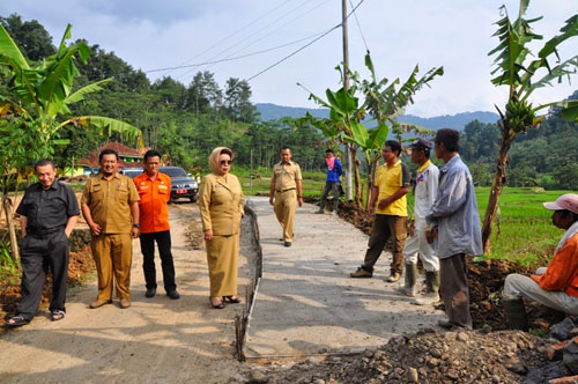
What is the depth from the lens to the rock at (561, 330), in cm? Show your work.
Edge pixels: (550, 335), (577, 320)
Physical size across the line of sight: about 20.4 cm
Apparent size = sqrt((577 - 550)^2 + (335 - 320)^2) = 31 px
Focal length: about 420 px
Distance = focal length * physical size / apparent size = 420 * 20.4 / 31 = 276.4 cm
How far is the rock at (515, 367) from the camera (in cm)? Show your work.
Edge pixels: (508, 364), (527, 372)
Physical size across the line of sight: about 12.2 cm
Apparent size = sqrt((527 - 508)^2 + (372 - 364)^2) = 21 px
Distance = focal length * physical size / apparent size = 420 * 12.2 / 21 = 244.0 cm
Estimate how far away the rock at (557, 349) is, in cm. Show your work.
Edge pixels: (547, 349), (572, 341)
Physical size across the line of sight: about 15.6 cm
Apparent size = sqrt((572 - 547)^2 + (349 - 341)^2) = 26 px
Distance = focal length * physical size / apparent size = 420 * 15.6 / 26 = 252.0 cm
